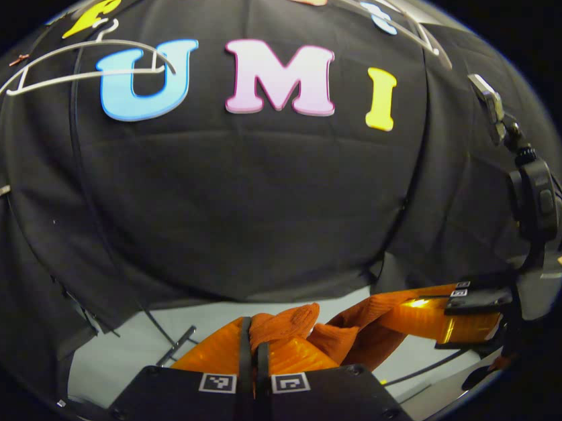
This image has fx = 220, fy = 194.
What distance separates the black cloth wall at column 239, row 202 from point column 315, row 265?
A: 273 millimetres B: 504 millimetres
B
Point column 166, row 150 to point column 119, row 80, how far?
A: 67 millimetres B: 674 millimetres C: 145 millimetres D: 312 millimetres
D
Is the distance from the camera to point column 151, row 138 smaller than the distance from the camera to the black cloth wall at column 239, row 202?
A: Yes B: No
A
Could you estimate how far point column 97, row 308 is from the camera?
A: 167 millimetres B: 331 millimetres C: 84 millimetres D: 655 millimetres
D
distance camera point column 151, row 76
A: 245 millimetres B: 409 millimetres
B
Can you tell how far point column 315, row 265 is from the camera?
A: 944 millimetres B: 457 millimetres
A
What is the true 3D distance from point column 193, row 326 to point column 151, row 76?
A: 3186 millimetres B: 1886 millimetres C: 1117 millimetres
C
